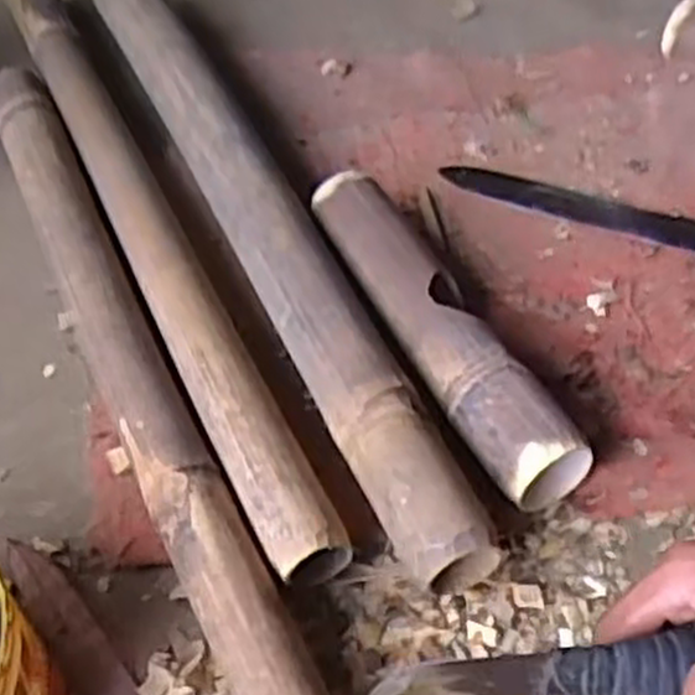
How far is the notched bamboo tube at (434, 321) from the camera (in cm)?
64.5
